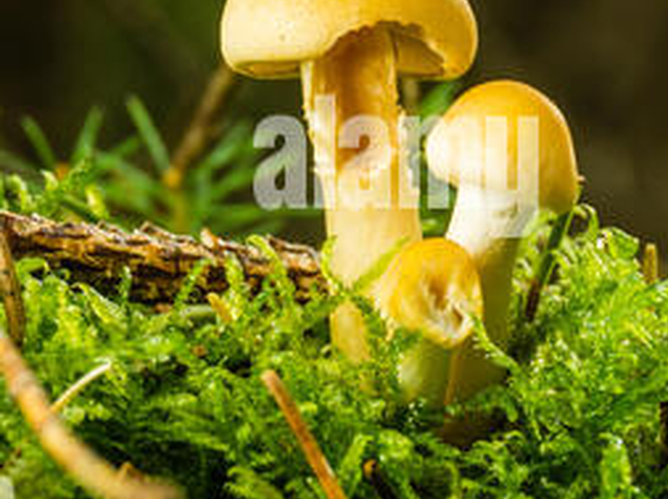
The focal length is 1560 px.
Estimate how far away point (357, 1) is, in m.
0.213
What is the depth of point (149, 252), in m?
0.230
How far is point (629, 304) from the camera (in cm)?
22.5
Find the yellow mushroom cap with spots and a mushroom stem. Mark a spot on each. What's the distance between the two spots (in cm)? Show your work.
Yellow mushroom cap with spots: pixel (347, 1), depth ≈ 21.3 cm
Mushroom stem: pixel (360, 165), depth ≈ 24.0 cm
Gap in the image plane ≈ 2.2 cm
Depth gap = 24.0 - 21.3 = 2.7 cm
Distance = √(gap in the image plane² + depth gap²) = √(2.2² + 2.7²) = 3.5 cm
